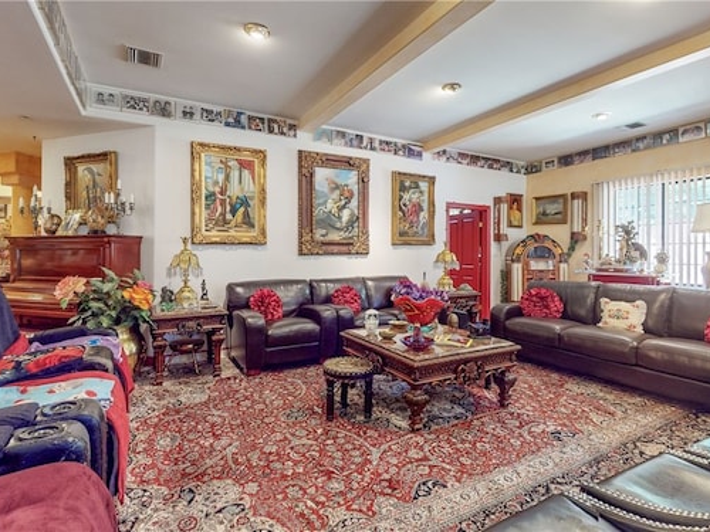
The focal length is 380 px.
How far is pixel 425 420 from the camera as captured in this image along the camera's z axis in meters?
2.75

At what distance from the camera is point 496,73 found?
3.76 metres

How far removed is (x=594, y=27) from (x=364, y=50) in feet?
5.76

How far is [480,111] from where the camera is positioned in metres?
4.81

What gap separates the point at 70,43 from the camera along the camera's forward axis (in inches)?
116

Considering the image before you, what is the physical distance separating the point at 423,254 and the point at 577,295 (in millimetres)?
2332

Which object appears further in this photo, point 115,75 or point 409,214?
point 409,214

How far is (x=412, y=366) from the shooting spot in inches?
101

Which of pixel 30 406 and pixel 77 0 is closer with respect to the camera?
pixel 30 406

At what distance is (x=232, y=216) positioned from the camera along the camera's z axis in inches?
178

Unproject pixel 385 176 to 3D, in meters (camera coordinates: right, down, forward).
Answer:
(0.43, -1.34, 5.77)

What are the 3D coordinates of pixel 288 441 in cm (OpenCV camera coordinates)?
(-43, 112, 241)

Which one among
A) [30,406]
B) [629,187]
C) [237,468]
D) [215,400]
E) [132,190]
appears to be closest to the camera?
[30,406]

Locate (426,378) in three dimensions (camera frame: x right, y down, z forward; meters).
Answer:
(0.47, 0.75, 2.61)

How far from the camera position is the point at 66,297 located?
9.59 feet

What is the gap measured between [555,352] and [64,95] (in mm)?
5154

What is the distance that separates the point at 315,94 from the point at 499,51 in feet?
6.01

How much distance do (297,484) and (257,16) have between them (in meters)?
3.08

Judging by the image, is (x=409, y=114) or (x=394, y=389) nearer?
(x=394, y=389)

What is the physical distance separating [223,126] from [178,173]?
2.61 ft

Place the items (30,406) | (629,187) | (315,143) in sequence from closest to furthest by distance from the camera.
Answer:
(30,406) → (315,143) → (629,187)

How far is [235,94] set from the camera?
4084 mm

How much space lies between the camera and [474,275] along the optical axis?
7054 millimetres
